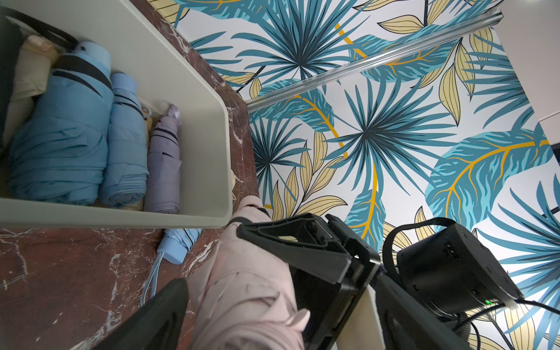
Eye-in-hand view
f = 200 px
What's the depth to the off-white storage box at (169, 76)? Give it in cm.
28.6 cm.
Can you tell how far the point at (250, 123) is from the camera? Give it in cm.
93.4 cm.
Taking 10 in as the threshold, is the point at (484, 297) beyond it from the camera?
No.
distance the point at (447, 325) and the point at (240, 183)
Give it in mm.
580 mm.
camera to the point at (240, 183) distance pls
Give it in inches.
26.5 in.
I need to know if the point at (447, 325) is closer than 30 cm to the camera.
Yes.
